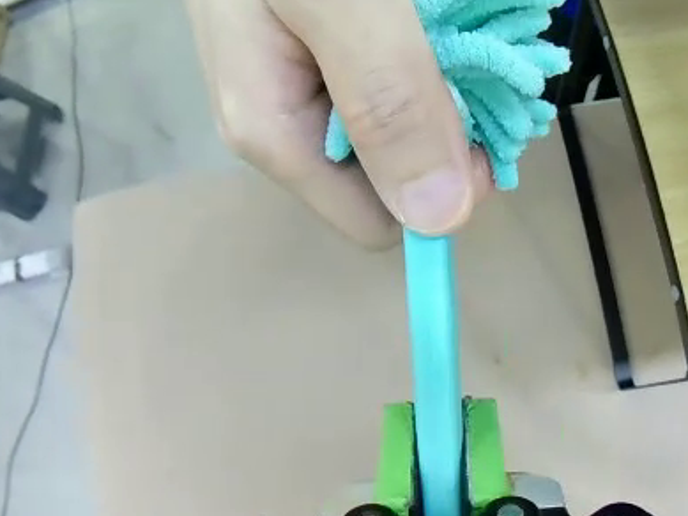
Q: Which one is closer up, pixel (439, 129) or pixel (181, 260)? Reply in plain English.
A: Of pixel (439, 129) and pixel (181, 260), the shallower in depth is pixel (439, 129).
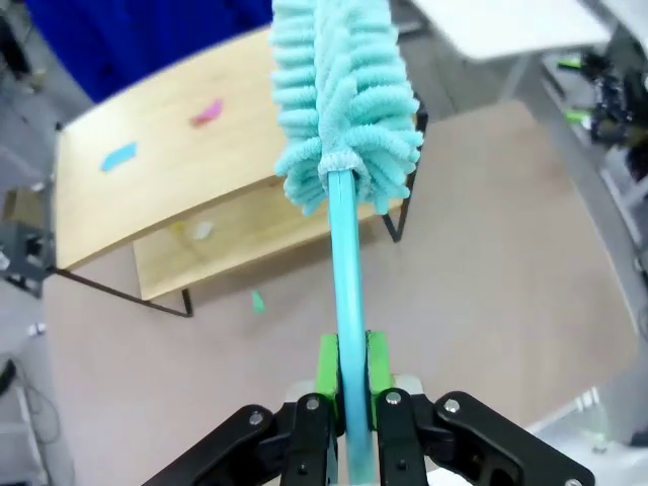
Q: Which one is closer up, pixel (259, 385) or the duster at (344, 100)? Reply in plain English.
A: Of pixel (259, 385) and the duster at (344, 100), the shallower in depth is the duster at (344, 100).
